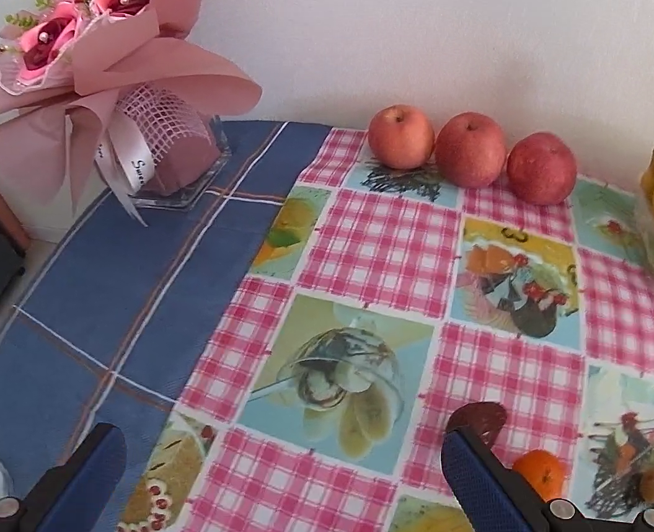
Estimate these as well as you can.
* **real distance the point at (x=467, y=82) to the point at (x=400, y=95):** 0.085 m
* **the point at (x=149, y=273) camera depth:** 0.349 m
* **d(the point at (x=544, y=102), the point at (x=149, y=273)):** 0.468 m
* **depth offset the point at (x=400, y=95) relative to the point at (x=375, y=448):** 0.195 m
* **closest between the point at (x=467, y=82) and the point at (x=169, y=325):** the point at (x=169, y=325)
* **the point at (x=371, y=239) depth:** 0.337 m
* **distance camera to the point at (x=544, y=102):** 0.354 m
